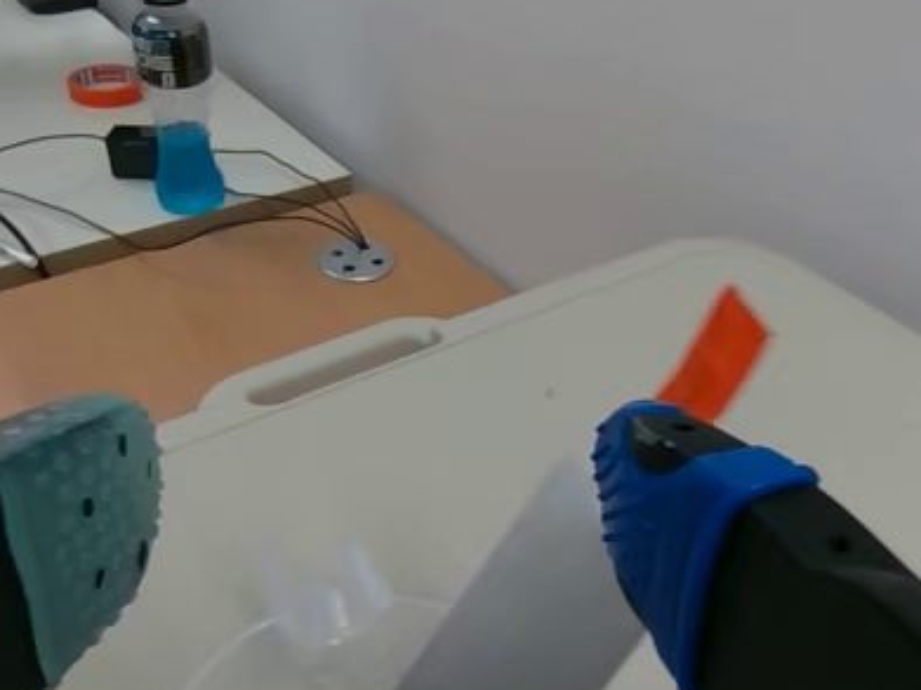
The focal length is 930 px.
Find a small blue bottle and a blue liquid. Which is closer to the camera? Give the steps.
Small blue bottle: at (175, 64), depth ~ 84.4 cm
Blue liquid: at (191, 184), depth ~ 94.2 cm
Compare the depths: 84.4 < 94.2
Closer to the camera: small blue bottle
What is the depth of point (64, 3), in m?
1.358
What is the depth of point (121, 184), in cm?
97.4
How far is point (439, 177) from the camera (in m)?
0.927
